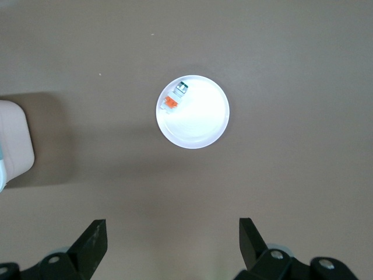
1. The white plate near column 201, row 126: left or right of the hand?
right
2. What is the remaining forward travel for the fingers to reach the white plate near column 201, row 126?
0.429 metres
